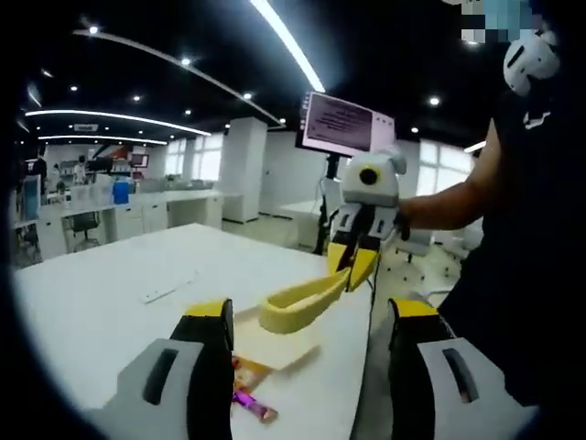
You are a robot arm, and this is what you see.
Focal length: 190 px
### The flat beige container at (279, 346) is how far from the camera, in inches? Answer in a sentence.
In this image, the depth of the flat beige container at (279, 346) is roughly 14.1 in.

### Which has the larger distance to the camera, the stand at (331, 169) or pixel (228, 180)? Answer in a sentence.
Of the stand at (331, 169) and pixel (228, 180), the one sitting further away is pixel (228, 180).

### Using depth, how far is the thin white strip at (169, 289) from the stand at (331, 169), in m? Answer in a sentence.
The direct distance between the thin white strip at (169, 289) and the stand at (331, 169) works out to 1.038 m.

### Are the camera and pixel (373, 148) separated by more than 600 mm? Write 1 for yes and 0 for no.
1

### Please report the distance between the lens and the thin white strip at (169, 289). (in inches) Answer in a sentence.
The depth of the thin white strip at (169, 289) is 18.5 in.

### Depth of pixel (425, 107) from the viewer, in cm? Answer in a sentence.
From the viewpoint of this photo, pixel (425, 107) is 283.7 cm away.

